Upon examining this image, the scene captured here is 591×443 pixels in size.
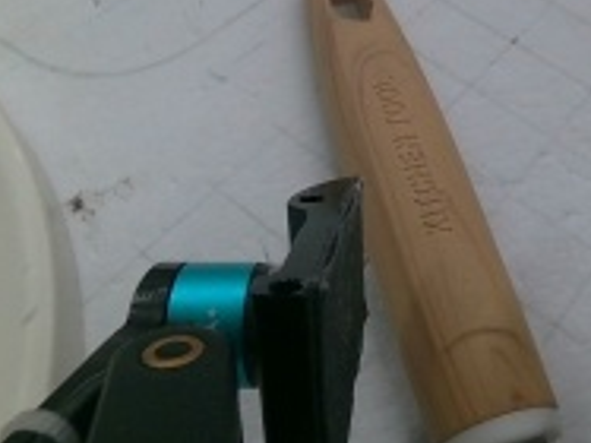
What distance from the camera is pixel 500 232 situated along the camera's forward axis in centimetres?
13.9

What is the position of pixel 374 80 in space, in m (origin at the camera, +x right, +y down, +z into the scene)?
(0.016, -0.029, 0.139)

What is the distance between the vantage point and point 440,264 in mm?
114

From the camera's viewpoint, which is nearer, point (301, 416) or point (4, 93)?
point (301, 416)

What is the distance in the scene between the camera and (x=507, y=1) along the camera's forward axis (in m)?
0.173

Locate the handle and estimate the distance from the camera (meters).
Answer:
(428, 216), 0.119 meters

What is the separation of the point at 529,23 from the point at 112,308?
11.9 centimetres

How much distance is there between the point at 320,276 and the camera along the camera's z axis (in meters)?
0.075

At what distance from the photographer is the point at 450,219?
119 millimetres

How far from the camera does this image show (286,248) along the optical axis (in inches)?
5.52

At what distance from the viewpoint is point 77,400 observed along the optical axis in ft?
0.242

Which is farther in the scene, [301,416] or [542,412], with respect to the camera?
[542,412]

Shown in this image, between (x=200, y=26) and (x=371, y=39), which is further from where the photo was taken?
(x=200, y=26)

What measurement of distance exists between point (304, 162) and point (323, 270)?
0.075m

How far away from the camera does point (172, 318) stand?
79mm

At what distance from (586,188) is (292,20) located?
0.083 m

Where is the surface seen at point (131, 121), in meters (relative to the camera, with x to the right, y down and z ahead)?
(-0.035, -0.022, 0.158)

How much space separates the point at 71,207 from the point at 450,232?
0.254ft
